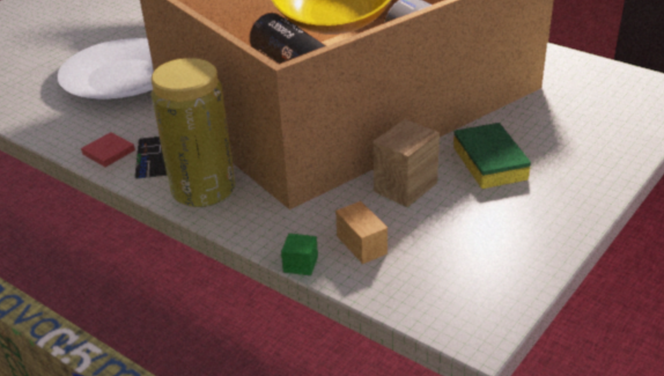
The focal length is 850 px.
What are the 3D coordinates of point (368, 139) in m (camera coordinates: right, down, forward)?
(0.041, -0.054, 0.948)

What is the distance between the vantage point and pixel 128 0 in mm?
1390

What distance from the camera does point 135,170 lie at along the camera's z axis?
995 mm

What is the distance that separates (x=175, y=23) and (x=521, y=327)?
51.5 centimetres

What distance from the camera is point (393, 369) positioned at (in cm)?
188.3

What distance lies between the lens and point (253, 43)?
1.013 metres

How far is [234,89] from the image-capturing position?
0.917 metres

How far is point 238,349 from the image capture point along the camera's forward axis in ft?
6.403

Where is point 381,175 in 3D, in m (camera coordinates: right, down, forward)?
(0.053, -0.014, 0.920)

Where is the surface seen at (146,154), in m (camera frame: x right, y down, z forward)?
(-0.223, -0.040, 1.022)

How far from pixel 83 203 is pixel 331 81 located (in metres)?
1.727

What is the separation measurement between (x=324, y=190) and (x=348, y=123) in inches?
3.19

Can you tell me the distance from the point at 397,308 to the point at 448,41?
1.073 feet

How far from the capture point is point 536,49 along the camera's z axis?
106.2 cm

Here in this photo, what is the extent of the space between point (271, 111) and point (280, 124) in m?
0.017

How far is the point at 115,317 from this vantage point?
2.055 metres

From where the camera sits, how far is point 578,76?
1.127 m
